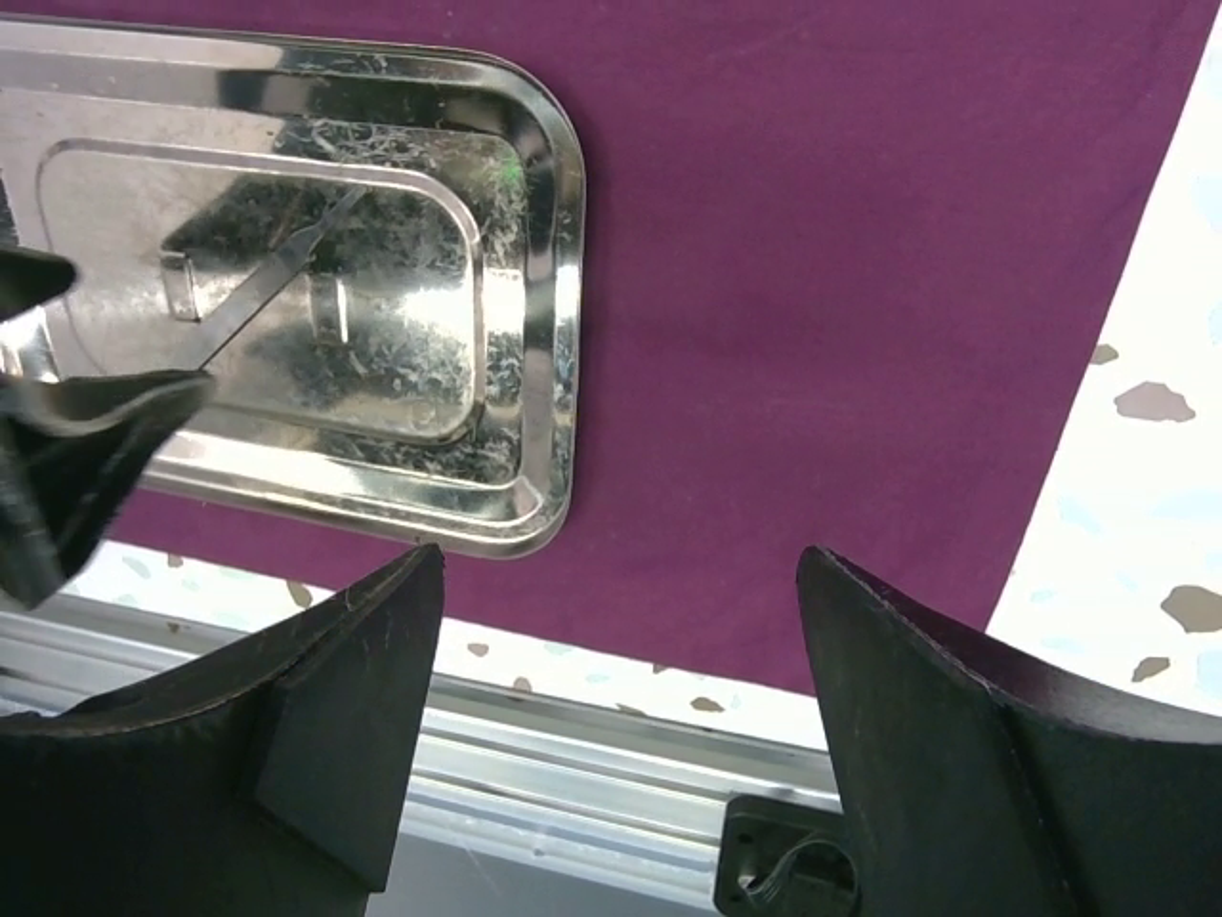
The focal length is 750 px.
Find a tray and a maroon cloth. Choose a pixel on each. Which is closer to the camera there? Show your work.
Tray: pixel (384, 191), depth ≈ 23.5 cm
Maroon cloth: pixel (867, 205), depth ≈ 20.3 cm
Depths: 20.3 < 23.5
Answer: maroon cloth
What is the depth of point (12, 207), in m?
0.272
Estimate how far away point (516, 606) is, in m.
0.298
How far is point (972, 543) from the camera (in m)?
0.238
